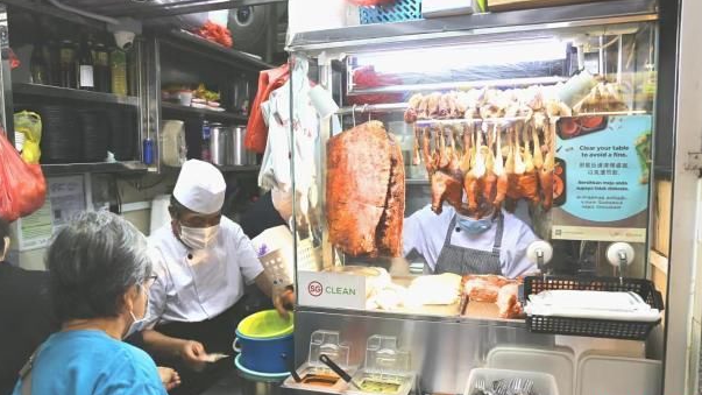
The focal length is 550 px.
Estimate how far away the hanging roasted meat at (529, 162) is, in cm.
198.3
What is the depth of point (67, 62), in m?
3.38
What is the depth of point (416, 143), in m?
2.20
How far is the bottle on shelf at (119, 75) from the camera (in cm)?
369.1
